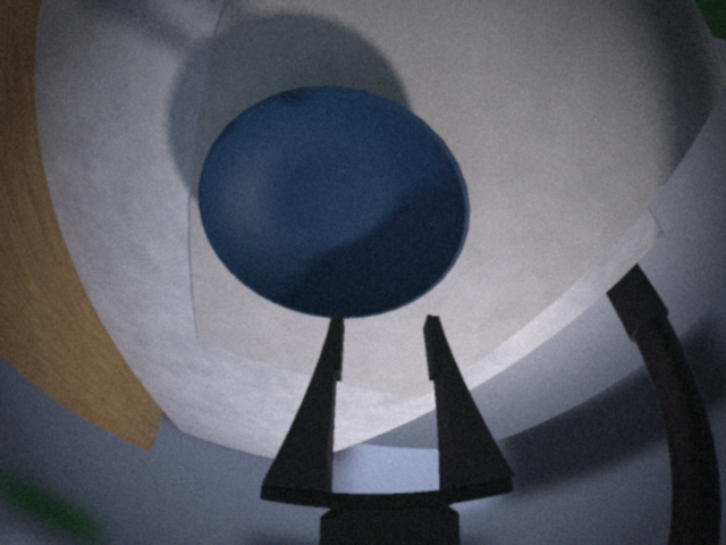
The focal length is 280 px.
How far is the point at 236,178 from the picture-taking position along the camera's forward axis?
6.91 inches

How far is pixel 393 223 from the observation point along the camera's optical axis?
0.709 ft

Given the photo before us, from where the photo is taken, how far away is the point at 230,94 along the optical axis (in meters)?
0.150

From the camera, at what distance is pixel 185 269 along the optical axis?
0.274 metres

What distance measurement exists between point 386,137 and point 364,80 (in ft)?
0.132

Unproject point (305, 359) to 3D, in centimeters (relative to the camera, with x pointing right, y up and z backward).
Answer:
(-8.2, -12.4, -38.7)

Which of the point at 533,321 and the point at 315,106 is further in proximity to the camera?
the point at 533,321

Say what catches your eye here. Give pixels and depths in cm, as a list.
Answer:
- bowl (334, 202): 20.6 cm

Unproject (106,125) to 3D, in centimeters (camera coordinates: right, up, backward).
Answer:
(-22.7, 13.0, -15.2)

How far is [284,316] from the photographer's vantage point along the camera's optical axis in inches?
12.43

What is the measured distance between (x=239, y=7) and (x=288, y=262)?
0.201 m

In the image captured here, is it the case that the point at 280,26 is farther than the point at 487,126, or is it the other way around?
the point at 487,126

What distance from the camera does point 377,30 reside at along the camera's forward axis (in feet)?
0.404

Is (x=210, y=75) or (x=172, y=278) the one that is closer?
(x=210, y=75)

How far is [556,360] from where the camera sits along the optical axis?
6.682ft

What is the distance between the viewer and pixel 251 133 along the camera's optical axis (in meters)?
0.148

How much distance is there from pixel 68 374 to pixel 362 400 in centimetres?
74.7

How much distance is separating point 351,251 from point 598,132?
9.08 inches
